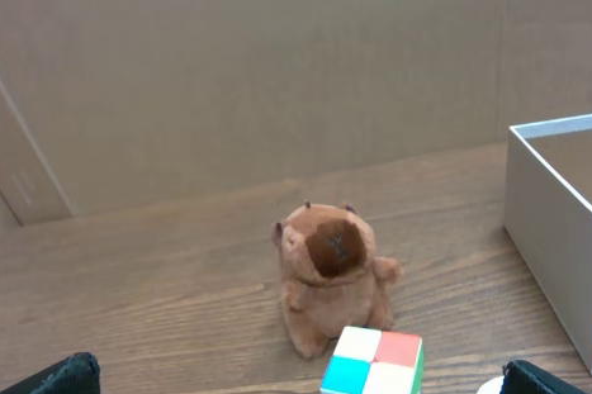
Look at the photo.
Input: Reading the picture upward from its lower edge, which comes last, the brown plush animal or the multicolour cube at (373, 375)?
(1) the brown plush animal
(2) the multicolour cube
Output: 1
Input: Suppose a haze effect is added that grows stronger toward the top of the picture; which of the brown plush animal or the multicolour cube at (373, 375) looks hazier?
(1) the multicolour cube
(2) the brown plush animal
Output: 2
